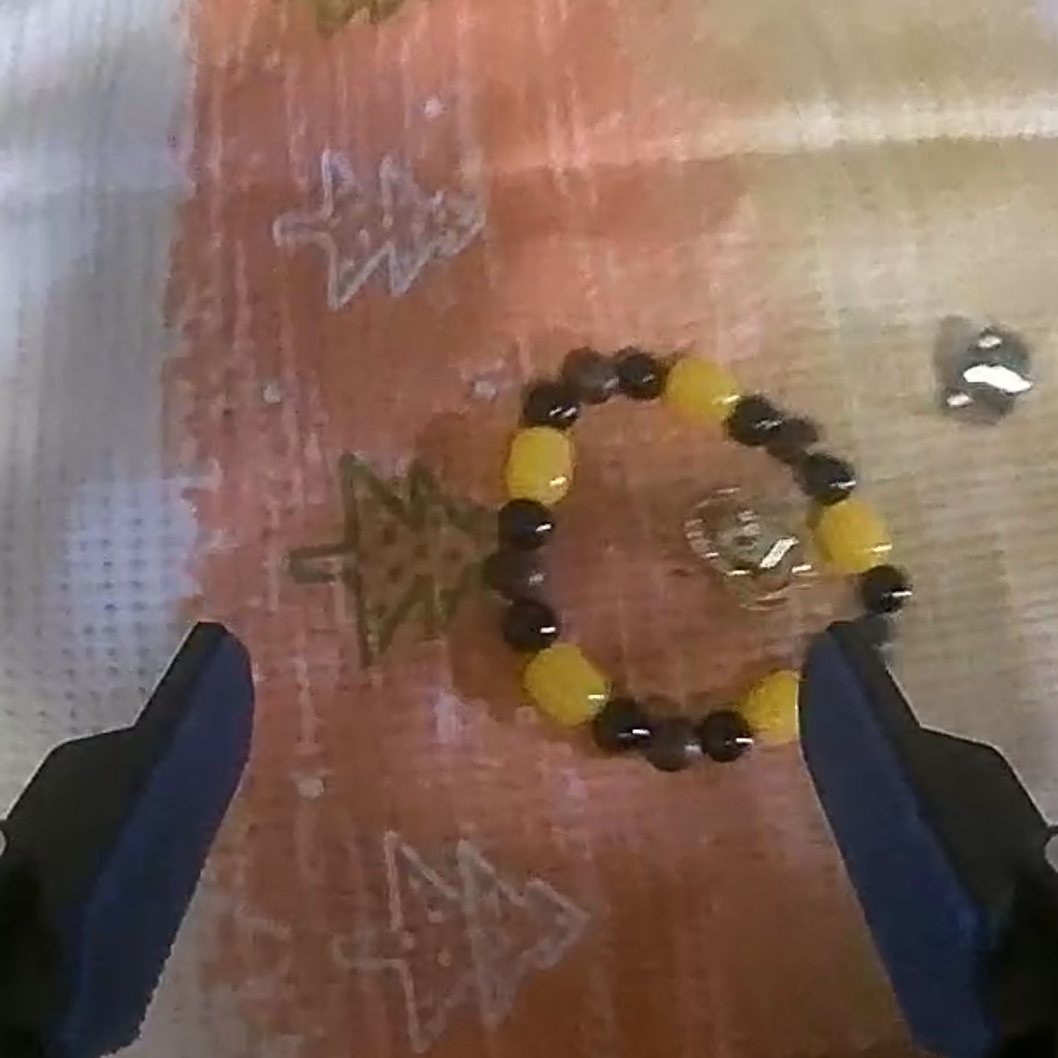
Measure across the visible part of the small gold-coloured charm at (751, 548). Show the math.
Physical size ≈ 2.4 cm
Endpoints: (701, 498), (790, 587)
Apparent size = √((790 − 701)² + (587 − 498)²) = 126 px
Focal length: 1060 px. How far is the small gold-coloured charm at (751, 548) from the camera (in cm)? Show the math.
Depth = focal length × physical size / apparent size = 1060 × 2.4 / 126 = 20.2 cm
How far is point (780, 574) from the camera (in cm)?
19.2
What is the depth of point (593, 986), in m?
0.162
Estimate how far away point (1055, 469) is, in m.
0.202
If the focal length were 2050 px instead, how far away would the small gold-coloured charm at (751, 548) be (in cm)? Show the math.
Depth = focal length × physical size / apparent size = 2050 × 2.4 / 126 = 39.0 cm
